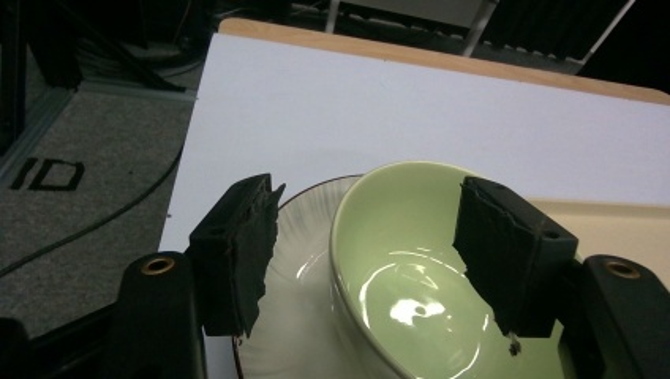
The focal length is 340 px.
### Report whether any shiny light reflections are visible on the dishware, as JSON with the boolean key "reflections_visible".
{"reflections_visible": true}

### what depth is the point at <381, 108> at
Roughly is fine. Write numbers in words.
thirty-five centimetres

### What distance separates the plate at pixel <305, 237> from the point at <381, 108>? Roughly is fine. Write numbers in words.
nineteen centimetres

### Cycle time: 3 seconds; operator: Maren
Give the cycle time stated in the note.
3 seconds

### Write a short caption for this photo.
Gripper reaching for tableware

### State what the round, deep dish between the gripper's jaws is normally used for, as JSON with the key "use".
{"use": "holding food"}

